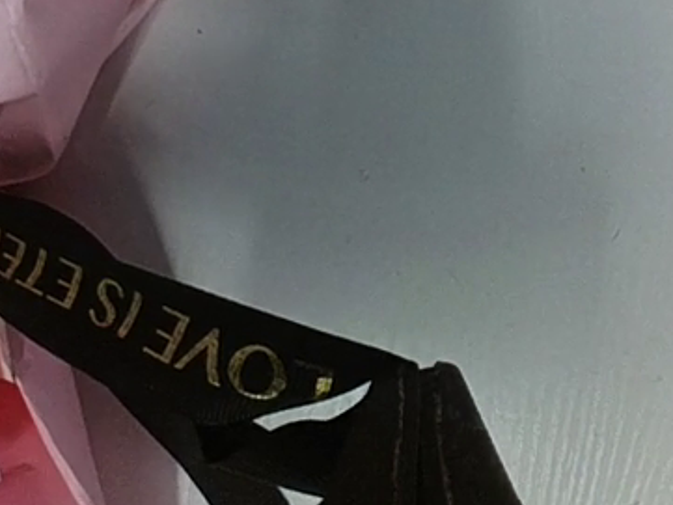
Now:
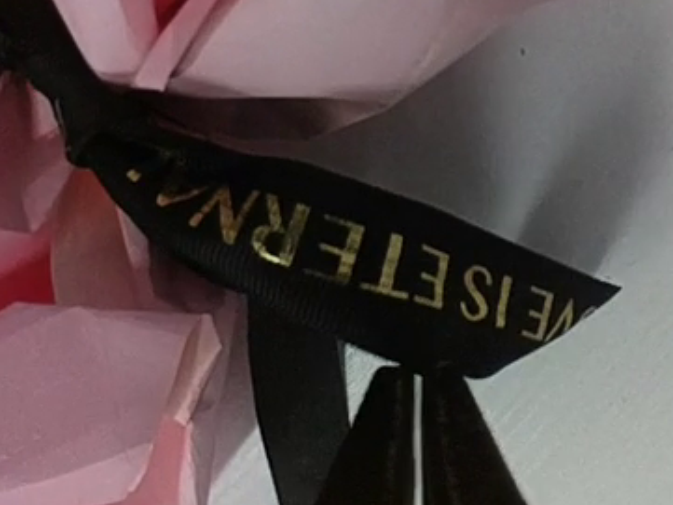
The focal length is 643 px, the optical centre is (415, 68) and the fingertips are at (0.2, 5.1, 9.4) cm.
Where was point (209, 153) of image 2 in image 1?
out of view
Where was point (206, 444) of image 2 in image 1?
[60, 406]
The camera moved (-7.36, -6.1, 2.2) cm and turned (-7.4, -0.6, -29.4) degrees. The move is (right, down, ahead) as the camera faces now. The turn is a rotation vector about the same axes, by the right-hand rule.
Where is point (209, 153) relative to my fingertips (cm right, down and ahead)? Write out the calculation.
In image 1: out of view, so can't triangulate
Estimated depth ≈ 10.8 cm
Right of the camera ≈ -3.6 cm
Down from the camera ≈ 1.5 cm
From the fingertips = (right, down, depth) - fingertips = (-3.6, 1.5, 10.8) - (0.2, 5.1, 9.4) = (-3.8, -3.6, 1.4) cm
Between the fingers? no
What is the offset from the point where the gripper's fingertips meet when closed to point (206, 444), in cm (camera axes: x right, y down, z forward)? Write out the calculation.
In image 1: (60, 406)
Lens distortion: too large to triangulate
Estimated depth ≈ 10.9 cm
Right of the camera ≈ -4.2 cm
Down from the camera ≈ 7.5 cm
From the fingertips = (right, down, depth) - fingertips = (-4.2, 7.5, 10.9) - (0.2, 5.1, 9.4) = (-4.4, 2.4, 1.5) cm
Between the fingers? no
